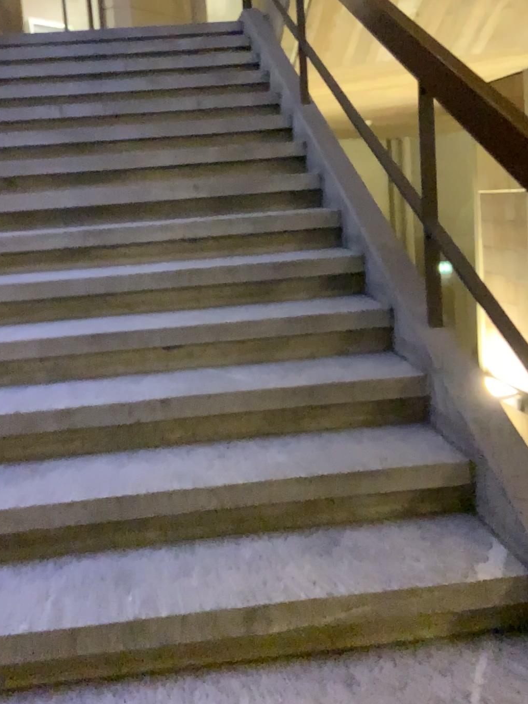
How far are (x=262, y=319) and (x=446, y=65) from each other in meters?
1.00

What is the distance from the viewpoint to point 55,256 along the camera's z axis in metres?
3.18

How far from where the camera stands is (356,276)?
3.15 m

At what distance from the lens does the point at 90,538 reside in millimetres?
2142

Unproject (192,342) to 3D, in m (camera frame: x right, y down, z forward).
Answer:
(-0.24, -0.03, 2.75)

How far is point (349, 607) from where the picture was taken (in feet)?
6.11

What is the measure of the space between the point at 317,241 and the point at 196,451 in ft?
4.07

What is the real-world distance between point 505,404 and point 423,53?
101 centimetres

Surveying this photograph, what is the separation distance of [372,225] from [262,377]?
0.88 m

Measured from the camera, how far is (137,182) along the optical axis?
11.9 feet

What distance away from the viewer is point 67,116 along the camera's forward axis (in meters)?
4.27

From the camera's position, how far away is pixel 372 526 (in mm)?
2170

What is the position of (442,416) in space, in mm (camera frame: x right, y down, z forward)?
(506, 182, 2435)

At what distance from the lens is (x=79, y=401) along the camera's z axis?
8.07ft

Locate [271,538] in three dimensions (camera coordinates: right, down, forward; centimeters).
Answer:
(2, 46, 213)

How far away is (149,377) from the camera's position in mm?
2584

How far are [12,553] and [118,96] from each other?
3116 millimetres

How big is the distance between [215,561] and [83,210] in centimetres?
191
